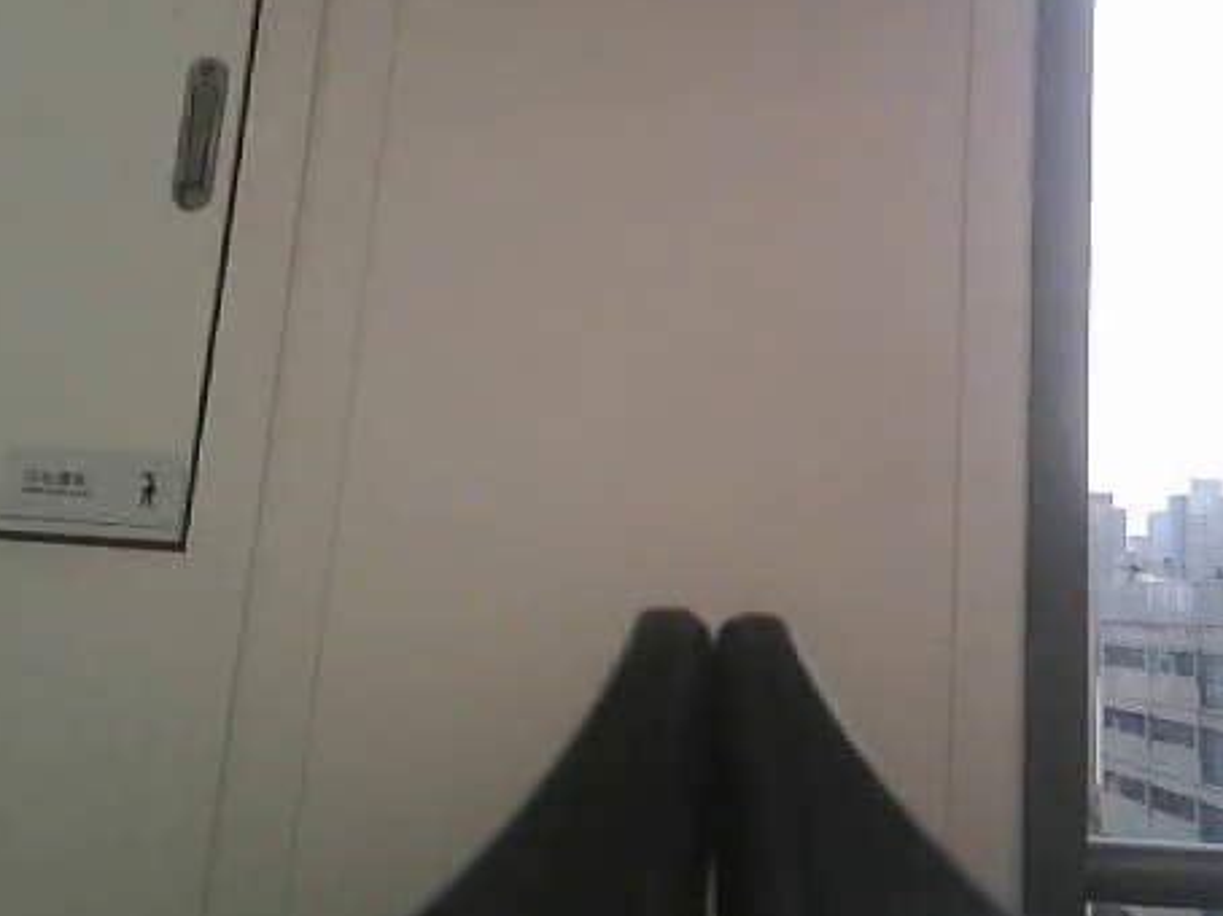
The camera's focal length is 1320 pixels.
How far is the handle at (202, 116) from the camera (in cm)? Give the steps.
Physical size ≈ 13.3 cm
Opposite edges: (189, 211), (211, 57)
Apparent size = √((211 − 189)² + (211 − 57)²) = 156 px
Depth = focal length × physical size / apparent size = 1320 × 13.3 / 156 = 112.5 cm
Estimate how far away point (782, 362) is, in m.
1.128
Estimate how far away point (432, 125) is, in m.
1.125
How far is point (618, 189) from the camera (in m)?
1.132
